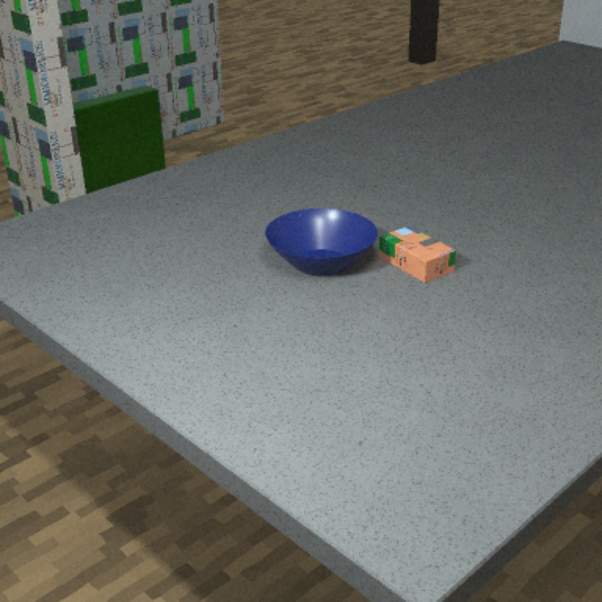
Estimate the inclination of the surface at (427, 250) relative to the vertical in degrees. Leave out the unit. 89
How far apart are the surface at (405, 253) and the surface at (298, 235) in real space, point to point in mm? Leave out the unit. 135
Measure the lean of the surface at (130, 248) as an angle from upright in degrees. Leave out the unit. 90
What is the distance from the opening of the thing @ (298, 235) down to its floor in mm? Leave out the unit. 39
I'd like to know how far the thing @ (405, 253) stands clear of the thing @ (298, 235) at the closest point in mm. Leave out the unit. 12
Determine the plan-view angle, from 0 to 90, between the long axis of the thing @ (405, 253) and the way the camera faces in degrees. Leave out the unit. 35
